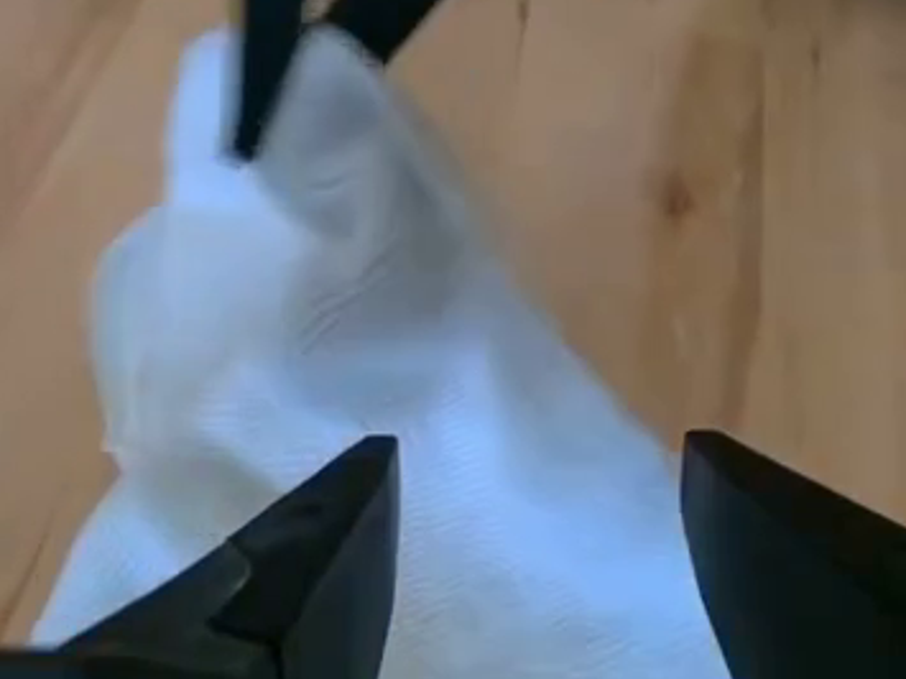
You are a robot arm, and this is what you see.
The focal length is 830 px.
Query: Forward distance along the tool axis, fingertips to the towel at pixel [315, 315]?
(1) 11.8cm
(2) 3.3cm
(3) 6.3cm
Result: (1)
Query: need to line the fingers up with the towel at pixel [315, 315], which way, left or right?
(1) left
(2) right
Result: (1)
